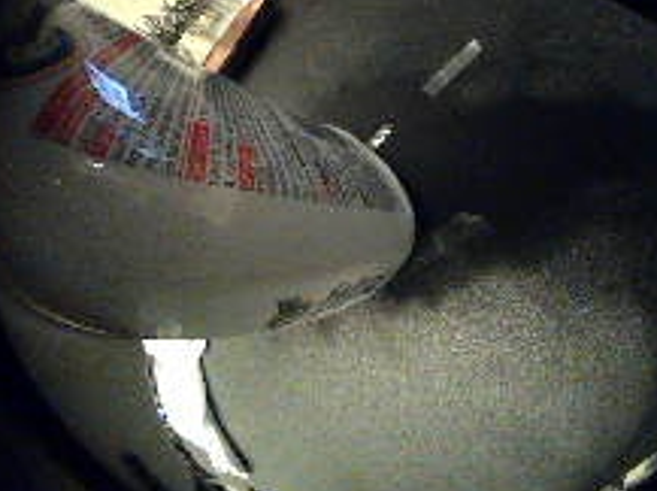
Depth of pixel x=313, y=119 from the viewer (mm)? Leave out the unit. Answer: 149
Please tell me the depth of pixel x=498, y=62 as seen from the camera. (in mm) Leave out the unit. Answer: 63
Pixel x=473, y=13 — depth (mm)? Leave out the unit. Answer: 65
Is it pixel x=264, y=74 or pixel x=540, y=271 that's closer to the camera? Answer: pixel x=540, y=271
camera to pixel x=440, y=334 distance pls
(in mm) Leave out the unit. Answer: 89
